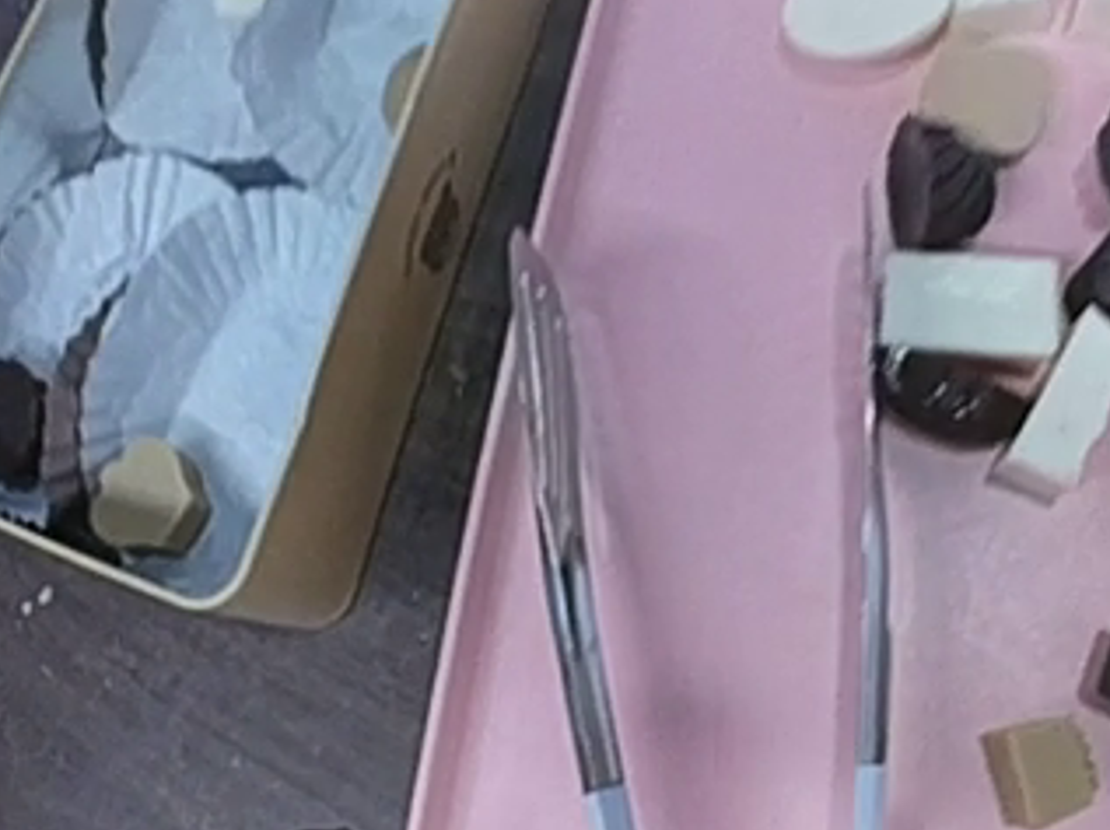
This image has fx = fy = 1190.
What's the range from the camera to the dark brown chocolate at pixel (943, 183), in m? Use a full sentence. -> The distance from the camera to the dark brown chocolate at pixel (943, 183) is 0.24 m.
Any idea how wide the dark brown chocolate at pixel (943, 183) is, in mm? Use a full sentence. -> The dark brown chocolate at pixel (943, 183) is approximately 24 mm in width.
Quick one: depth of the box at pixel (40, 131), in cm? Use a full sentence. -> The distance from the camera to the box at pixel (40, 131) is 27 cm.
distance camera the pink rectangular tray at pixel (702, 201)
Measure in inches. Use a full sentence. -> Relative to the camera, the pink rectangular tray at pixel (702, 201) sits at a depth of 11 in.
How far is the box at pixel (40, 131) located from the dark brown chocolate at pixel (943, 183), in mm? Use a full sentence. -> A straight line from the box at pixel (40, 131) to the dark brown chocolate at pixel (943, 183) would be 222 mm long.
